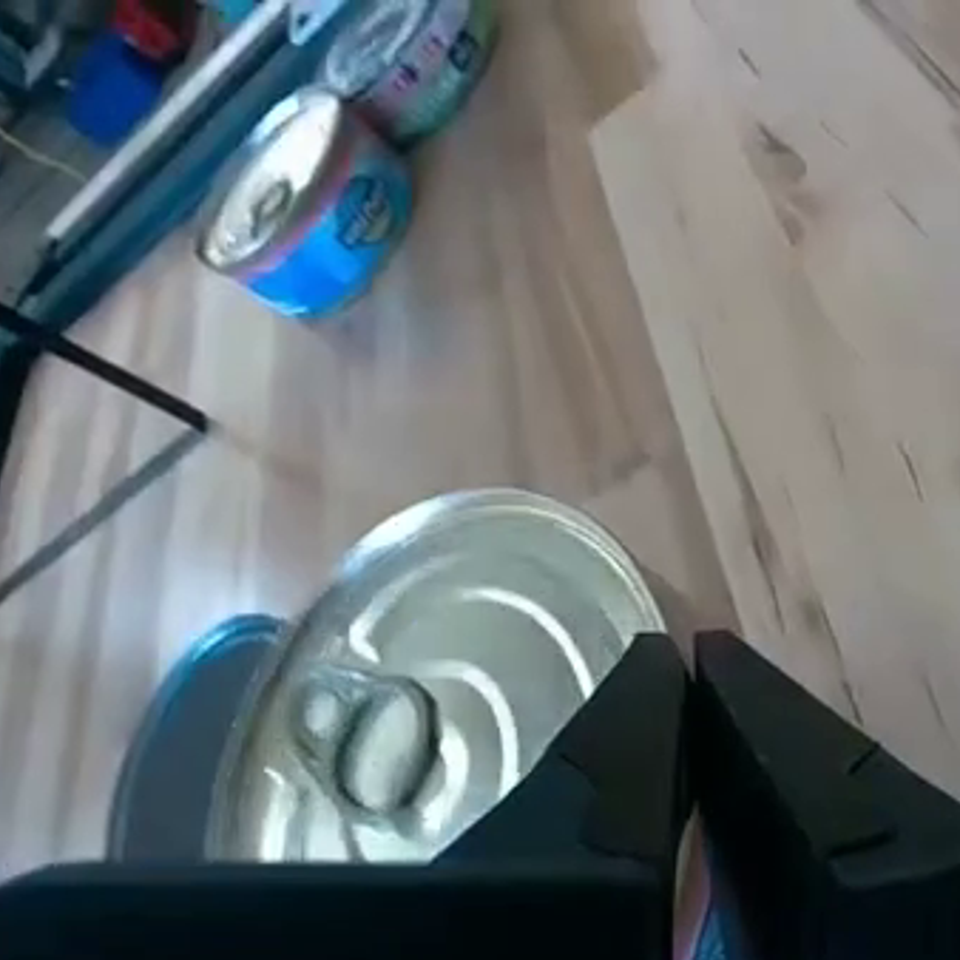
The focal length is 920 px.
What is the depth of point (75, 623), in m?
0.40
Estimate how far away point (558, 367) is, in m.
0.27
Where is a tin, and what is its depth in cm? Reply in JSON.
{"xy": [311, 203], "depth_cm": 33.5}
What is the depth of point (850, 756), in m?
0.07
